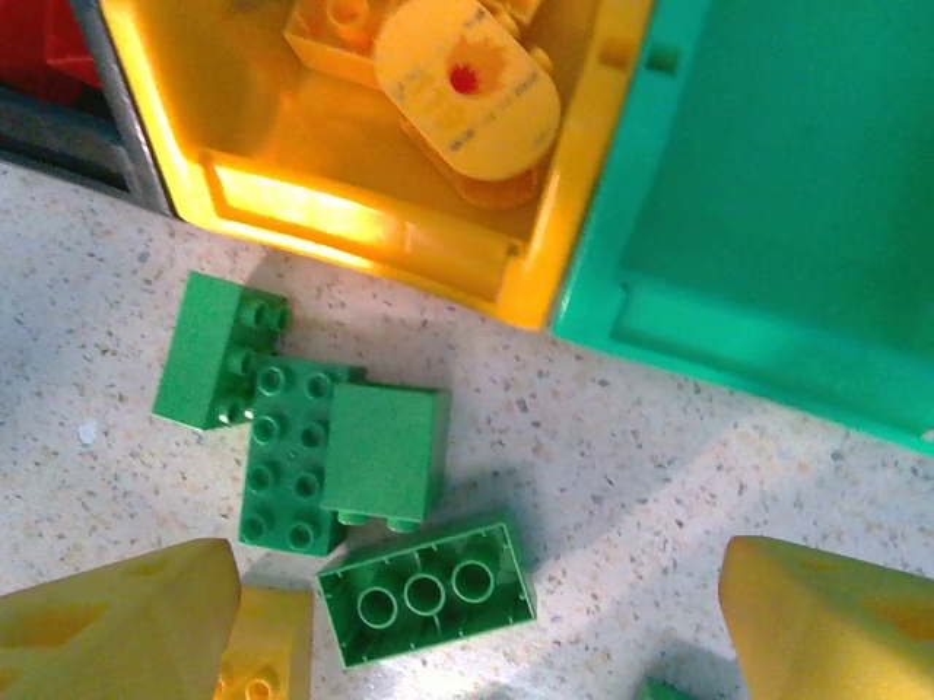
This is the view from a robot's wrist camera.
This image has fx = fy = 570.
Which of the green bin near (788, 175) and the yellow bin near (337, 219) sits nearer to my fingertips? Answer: the yellow bin
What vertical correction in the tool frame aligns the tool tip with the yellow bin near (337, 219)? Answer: up by 3.5 cm
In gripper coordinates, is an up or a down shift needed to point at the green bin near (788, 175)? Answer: up
